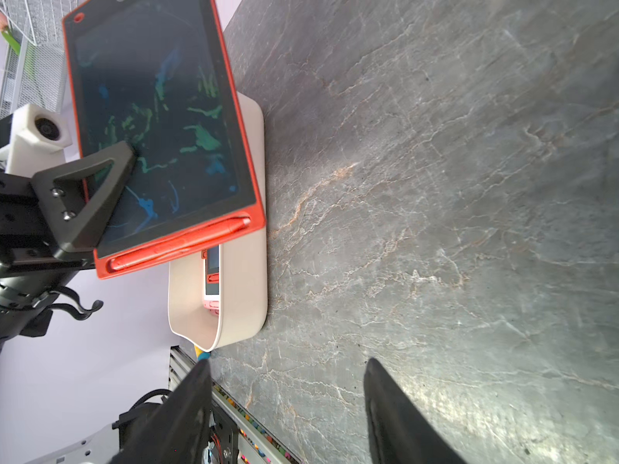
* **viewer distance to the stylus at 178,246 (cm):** 16.5
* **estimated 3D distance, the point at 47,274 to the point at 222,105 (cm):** 16.8
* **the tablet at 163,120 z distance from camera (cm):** 17.0
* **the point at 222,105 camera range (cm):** 16.4
